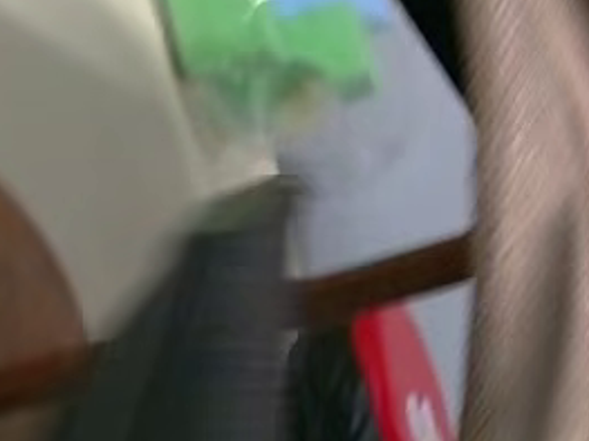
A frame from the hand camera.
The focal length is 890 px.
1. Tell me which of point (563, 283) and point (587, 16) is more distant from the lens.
I'd go with point (587, 16).
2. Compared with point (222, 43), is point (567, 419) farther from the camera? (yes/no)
no
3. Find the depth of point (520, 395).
About 97 millimetres from the camera.
